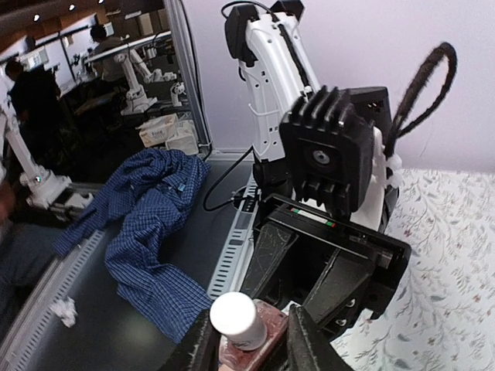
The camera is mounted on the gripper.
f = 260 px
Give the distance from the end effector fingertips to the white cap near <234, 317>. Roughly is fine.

19 millimeters

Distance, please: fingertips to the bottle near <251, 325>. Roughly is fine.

18 millimeters

